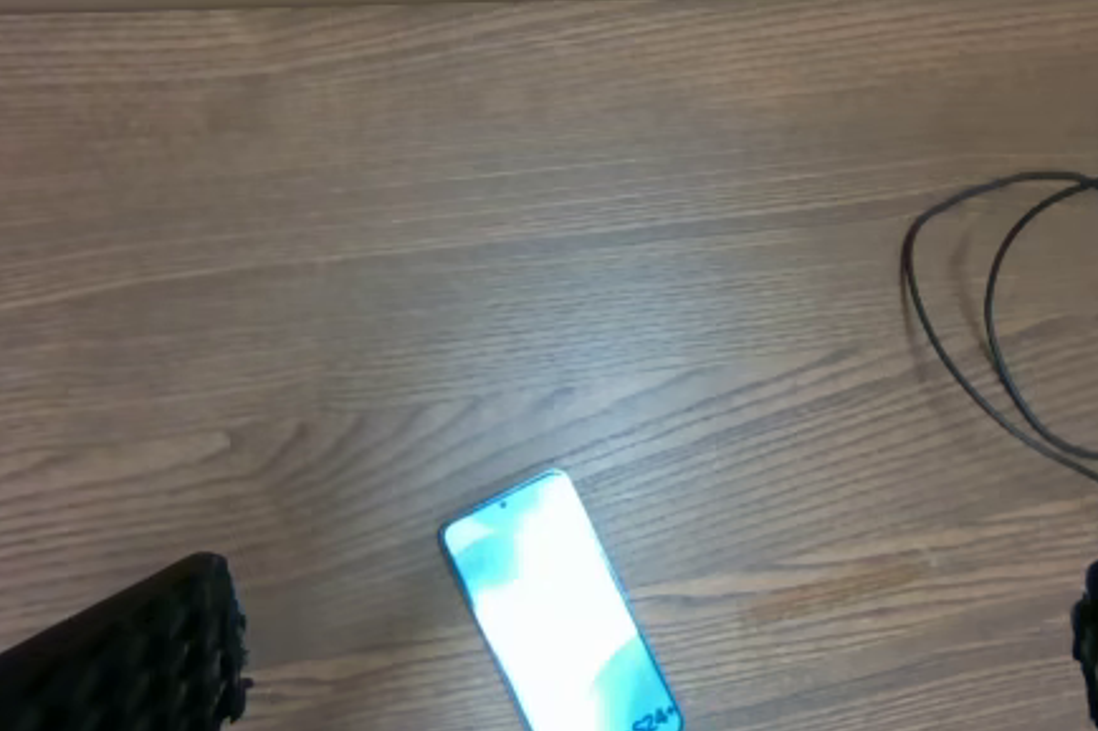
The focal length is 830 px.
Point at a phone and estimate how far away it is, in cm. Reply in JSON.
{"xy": [542, 588], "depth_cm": 44.5}
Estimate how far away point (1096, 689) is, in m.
0.091
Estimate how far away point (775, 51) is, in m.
0.572
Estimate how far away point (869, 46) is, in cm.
59.0
